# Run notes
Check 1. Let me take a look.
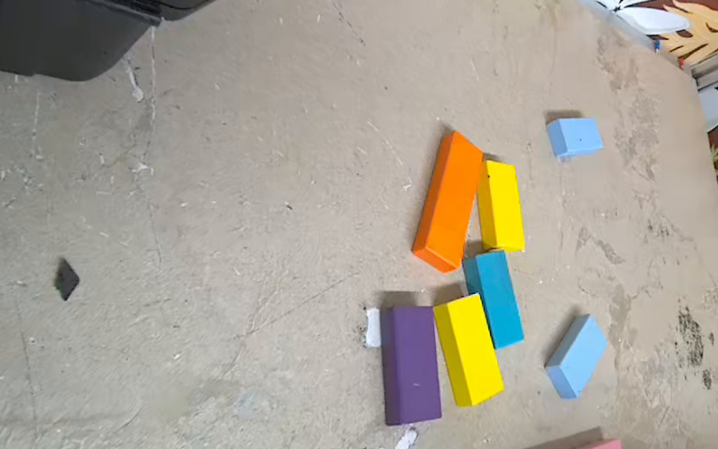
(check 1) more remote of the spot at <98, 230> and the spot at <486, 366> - The spot at <486, 366>.
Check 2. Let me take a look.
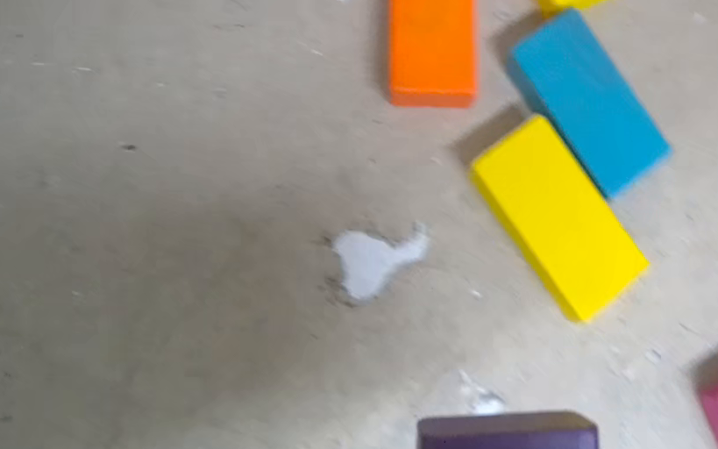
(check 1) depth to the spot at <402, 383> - 13.1 inches.
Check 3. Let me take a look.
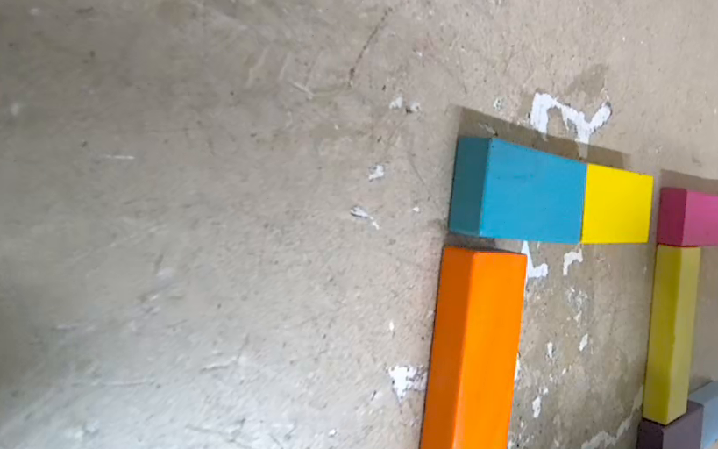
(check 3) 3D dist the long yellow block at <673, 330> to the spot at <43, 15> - 11.2 inches.
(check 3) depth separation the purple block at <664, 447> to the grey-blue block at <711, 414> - 1.7 inches.
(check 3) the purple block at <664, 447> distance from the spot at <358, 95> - 9.7 inches.
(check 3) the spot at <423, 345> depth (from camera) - 7.4 inches.
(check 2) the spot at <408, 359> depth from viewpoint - 7.6 inches.
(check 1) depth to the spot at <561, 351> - 16.5 inches.
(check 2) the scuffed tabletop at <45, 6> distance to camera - 8.7 inches.
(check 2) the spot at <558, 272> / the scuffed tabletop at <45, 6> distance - 7.2 inches.
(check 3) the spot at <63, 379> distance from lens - 5.2 inches.
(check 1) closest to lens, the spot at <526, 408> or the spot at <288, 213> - The spot at <288, 213>.
